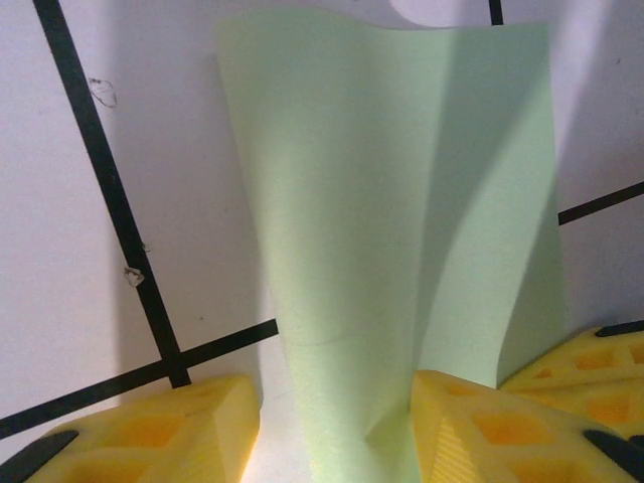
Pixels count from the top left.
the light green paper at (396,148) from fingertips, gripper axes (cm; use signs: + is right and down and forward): (1.7, -5.0, 2.8)
